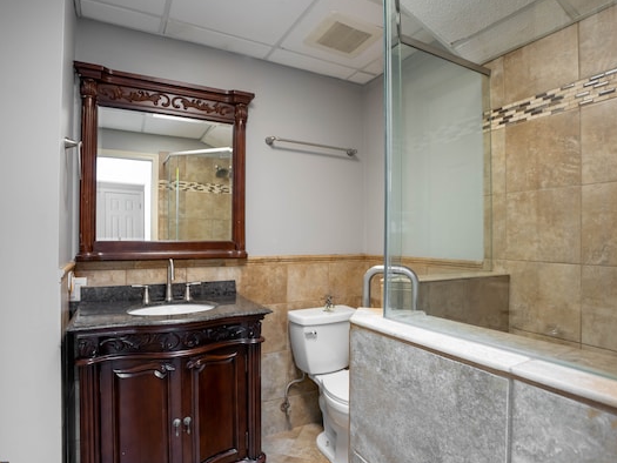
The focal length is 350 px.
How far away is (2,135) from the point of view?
52.5 inches

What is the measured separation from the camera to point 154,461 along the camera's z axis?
148 centimetres

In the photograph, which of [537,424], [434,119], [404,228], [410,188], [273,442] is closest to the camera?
[537,424]

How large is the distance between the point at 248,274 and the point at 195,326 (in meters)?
0.70

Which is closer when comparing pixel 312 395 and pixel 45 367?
pixel 45 367

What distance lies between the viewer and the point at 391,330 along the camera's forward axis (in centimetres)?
65

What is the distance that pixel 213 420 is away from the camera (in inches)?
62.8

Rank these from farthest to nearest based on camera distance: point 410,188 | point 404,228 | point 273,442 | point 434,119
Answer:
point 273,442 → point 434,119 → point 410,188 → point 404,228

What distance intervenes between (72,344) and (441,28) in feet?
7.08

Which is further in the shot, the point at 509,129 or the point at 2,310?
the point at 509,129

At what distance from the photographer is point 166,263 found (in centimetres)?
200

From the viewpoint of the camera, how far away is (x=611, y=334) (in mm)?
1425

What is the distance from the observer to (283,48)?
2139 millimetres

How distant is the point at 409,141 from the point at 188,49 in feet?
4.82

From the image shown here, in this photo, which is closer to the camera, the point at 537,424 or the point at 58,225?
the point at 537,424

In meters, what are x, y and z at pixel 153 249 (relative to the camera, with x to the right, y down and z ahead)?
(-0.86, 0.10, 1.95)

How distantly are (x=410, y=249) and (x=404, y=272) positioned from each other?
357 mm

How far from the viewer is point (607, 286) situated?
150 cm

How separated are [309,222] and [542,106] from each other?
145 centimetres

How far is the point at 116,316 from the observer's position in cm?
152

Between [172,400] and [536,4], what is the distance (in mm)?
2363

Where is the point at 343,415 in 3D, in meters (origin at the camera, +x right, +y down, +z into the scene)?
(0.18, 0.92, 1.75)

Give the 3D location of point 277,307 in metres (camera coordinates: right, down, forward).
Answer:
(-0.20, 0.49, 2.28)
